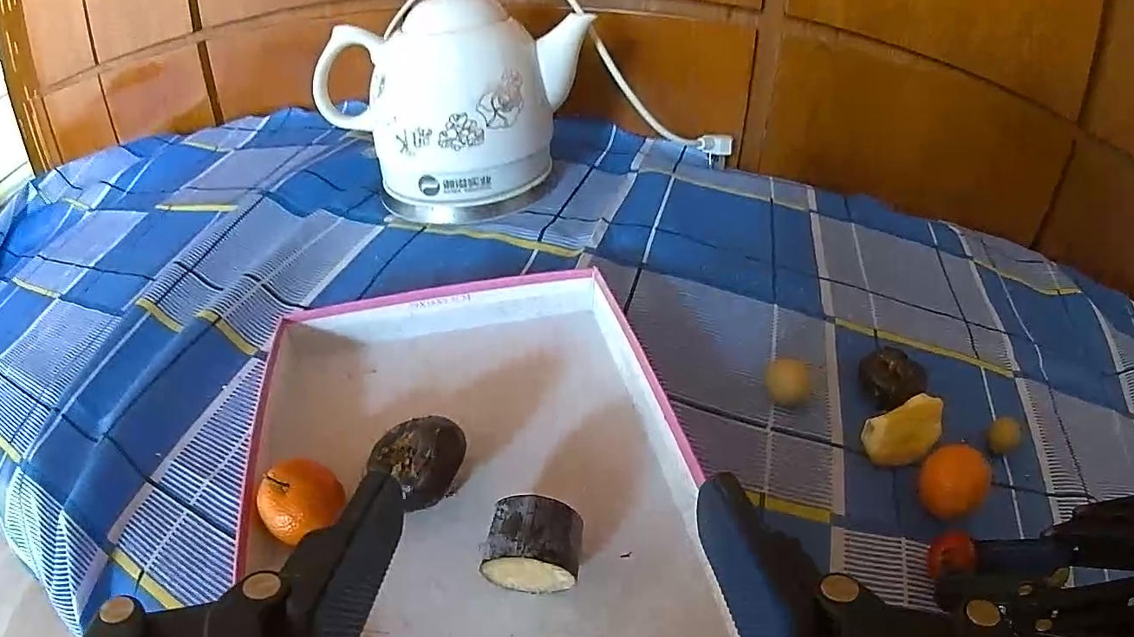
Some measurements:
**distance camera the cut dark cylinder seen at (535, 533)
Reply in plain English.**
Looks like 18.0 centimetres.

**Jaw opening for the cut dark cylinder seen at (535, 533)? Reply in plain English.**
Something like 3.4 centimetres.

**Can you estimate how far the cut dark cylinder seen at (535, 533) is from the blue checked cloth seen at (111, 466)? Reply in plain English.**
That's roughly 23.4 centimetres.

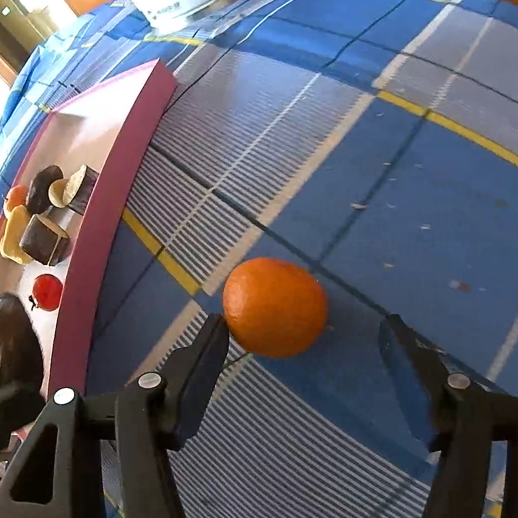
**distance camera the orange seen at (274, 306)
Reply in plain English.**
Looks like 10.4 centimetres.

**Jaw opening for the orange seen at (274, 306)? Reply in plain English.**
Something like 4.0 centimetres.

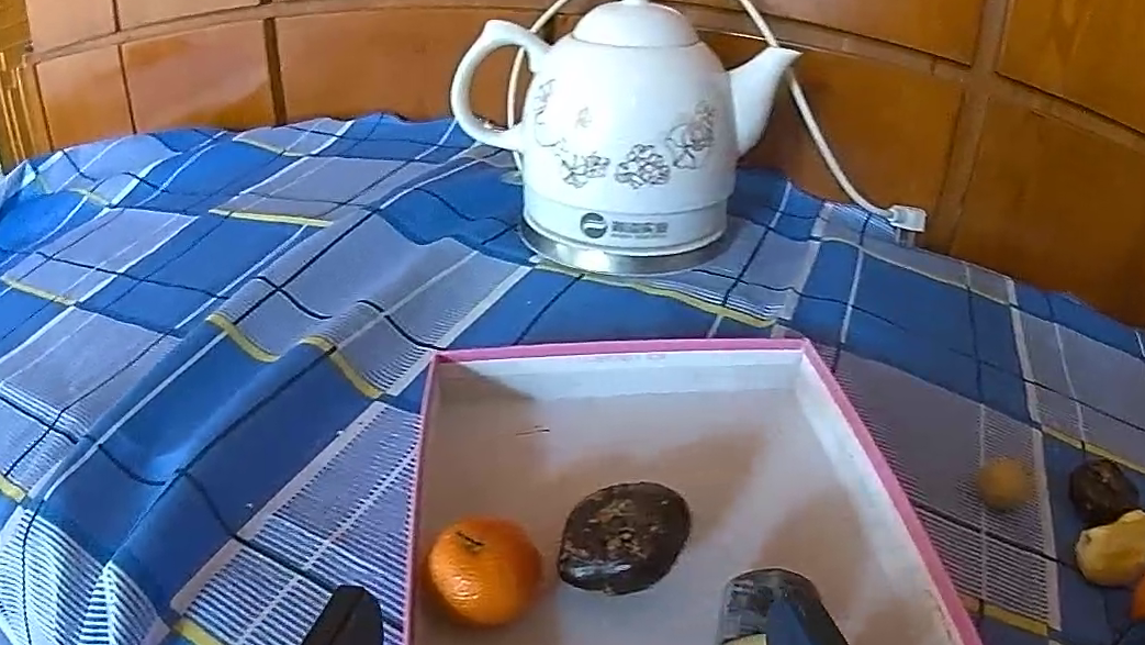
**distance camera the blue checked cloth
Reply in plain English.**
Looks like 31.2 centimetres.

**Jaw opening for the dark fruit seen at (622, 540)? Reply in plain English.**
Something like 4.4 centimetres.

